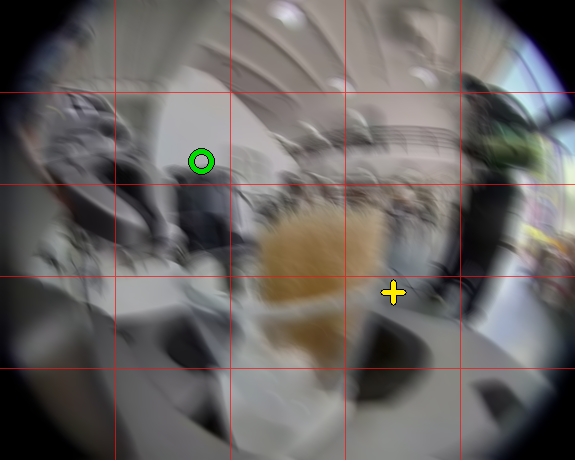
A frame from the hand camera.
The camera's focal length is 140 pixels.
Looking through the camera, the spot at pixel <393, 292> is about 0.91 meters away.
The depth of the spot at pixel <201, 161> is 2.14 meters.
